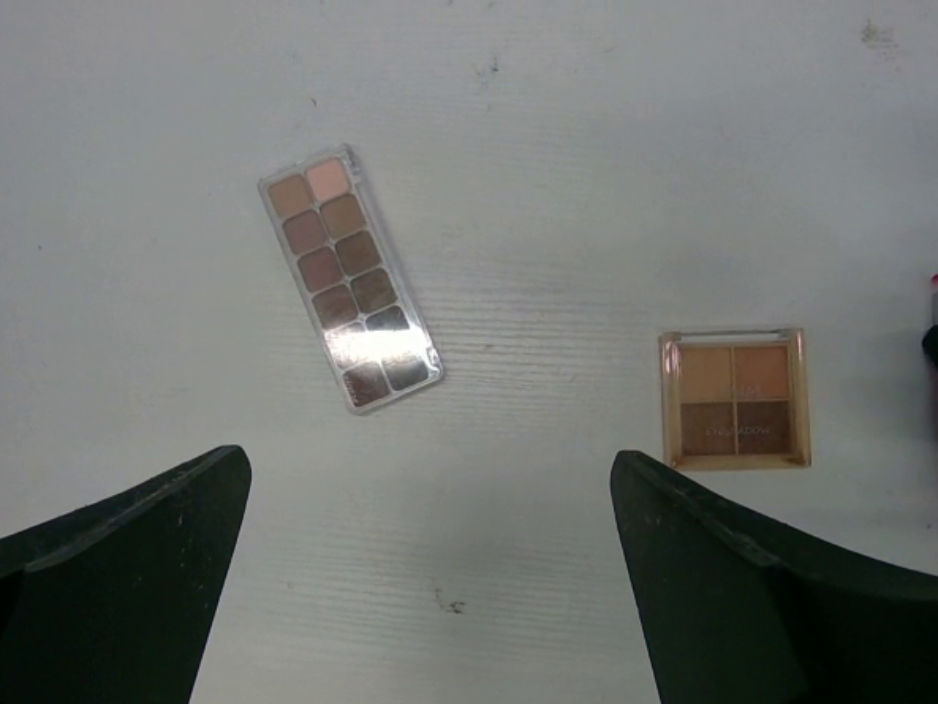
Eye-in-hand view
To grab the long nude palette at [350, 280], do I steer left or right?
Left
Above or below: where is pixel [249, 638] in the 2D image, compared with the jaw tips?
Below
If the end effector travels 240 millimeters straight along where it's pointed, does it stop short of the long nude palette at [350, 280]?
Nope
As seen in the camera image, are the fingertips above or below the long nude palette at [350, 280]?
Below
